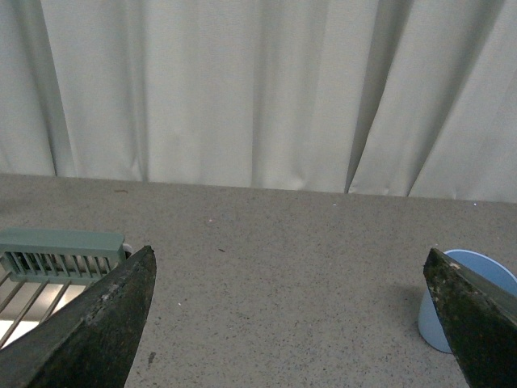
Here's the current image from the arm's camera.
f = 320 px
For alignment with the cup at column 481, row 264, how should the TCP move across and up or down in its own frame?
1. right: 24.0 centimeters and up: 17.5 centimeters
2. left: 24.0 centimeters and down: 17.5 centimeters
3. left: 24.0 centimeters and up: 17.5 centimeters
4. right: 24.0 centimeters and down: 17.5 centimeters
4.
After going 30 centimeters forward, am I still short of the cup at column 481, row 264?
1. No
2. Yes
1.
